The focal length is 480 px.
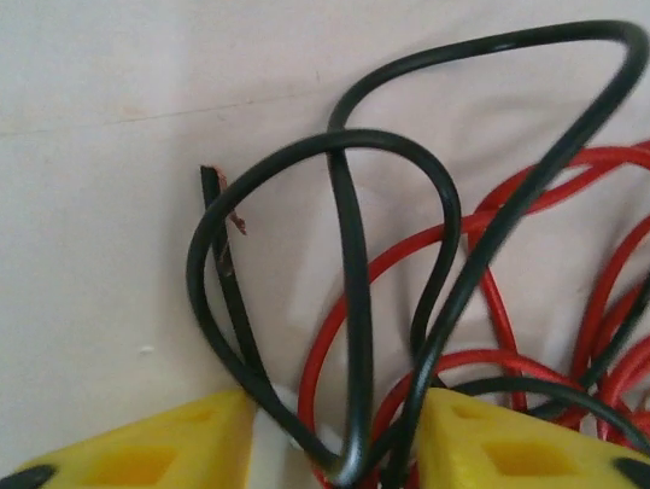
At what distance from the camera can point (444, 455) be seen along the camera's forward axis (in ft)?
0.241

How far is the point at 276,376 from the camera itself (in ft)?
0.313

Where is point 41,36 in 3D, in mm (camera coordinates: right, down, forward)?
(-47, -34, 77)

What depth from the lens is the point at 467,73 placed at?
100mm

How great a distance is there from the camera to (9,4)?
76 millimetres

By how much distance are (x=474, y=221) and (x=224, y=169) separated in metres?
0.052

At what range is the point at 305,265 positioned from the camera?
94mm

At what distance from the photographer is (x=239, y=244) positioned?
3.56 inches

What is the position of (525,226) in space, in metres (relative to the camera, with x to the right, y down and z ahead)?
(0.046, -0.004, 0.108)

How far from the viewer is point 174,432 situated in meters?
0.074

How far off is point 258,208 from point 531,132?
0.064 meters

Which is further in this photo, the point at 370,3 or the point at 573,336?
the point at 573,336

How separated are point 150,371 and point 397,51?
7.9cm

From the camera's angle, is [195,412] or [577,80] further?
[577,80]

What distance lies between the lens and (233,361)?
87 millimetres

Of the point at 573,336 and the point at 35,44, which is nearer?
the point at 35,44

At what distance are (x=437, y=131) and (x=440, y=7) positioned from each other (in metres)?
0.025

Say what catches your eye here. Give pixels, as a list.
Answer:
- cables (352, 310)
